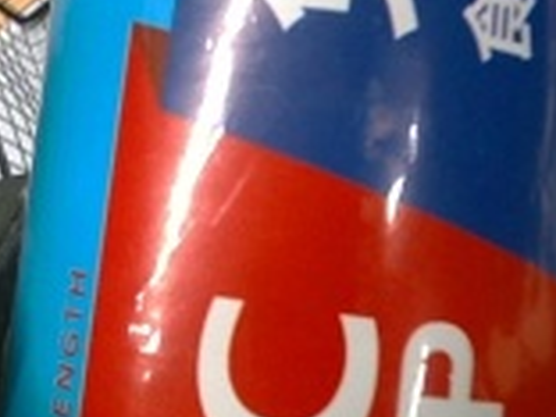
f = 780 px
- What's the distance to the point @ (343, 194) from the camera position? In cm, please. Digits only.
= 6.1
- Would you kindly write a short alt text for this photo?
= Close-up of glossy red and blue packaging
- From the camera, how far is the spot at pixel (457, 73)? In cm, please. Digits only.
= 6.3
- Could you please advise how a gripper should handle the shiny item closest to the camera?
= Grip it gently but securely, as its glossy surface may be slippery.
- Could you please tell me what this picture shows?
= It shows a blurry close-up of shiny packaging in red, dark blue and light blue with large white lettering, with a dark mesh-like surface partly visible at the upper left.
